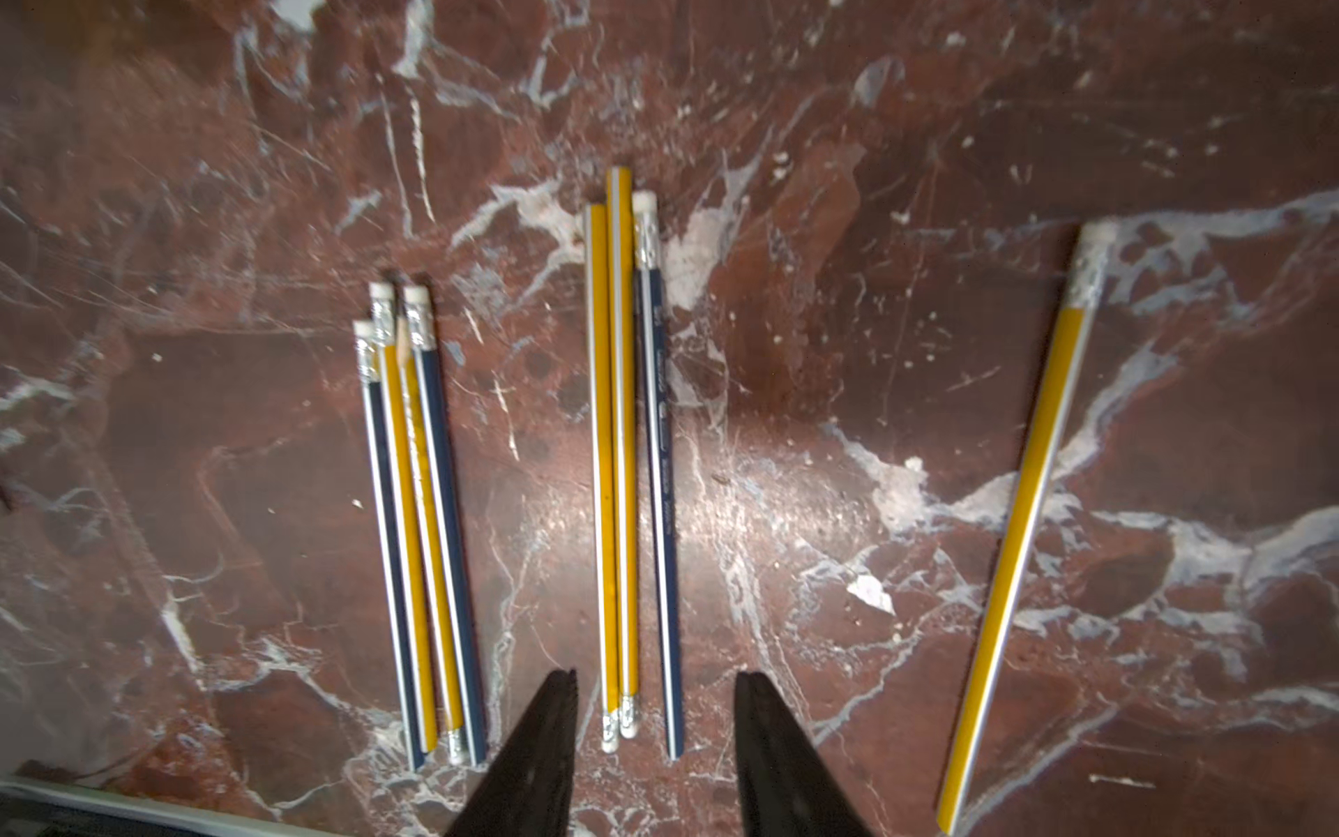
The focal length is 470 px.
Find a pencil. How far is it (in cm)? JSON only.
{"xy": [415, 294], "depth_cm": 15.5}
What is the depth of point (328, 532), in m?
0.197
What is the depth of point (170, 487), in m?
0.209
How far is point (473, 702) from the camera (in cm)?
20.0
